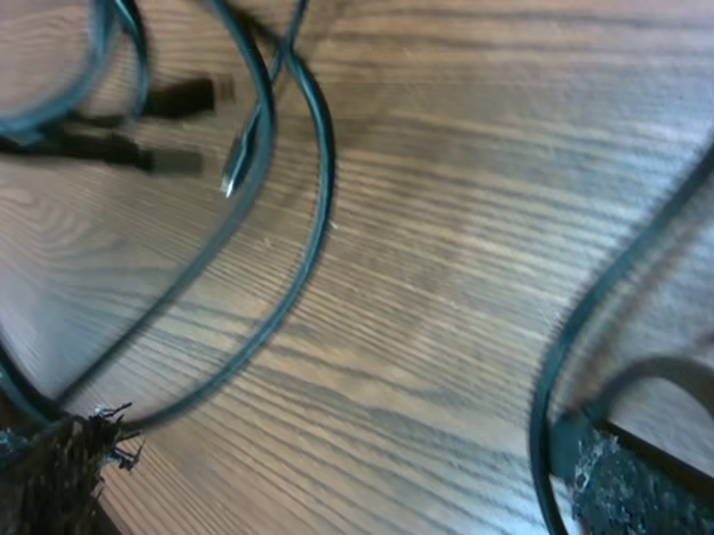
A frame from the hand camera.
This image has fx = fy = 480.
Which is the far one, the spot at pixel (455, 504) or the spot at pixel (173, 400)?
The spot at pixel (173, 400)
Check whether the distance from the camera to the spot at pixel (327, 229) exceeds 9 centimeters.
Yes
Check whether the distance from the camera to the spot at pixel (647, 352) is below 20 centimeters.
Yes
From where this photo was taken, how far away is the spot at pixel (461, 462)? A rough figure will do.
17 centimeters
Please compare the spot at pixel (277, 235) and the spot at pixel (98, 192) and say which is nearer to the camera.
The spot at pixel (277, 235)
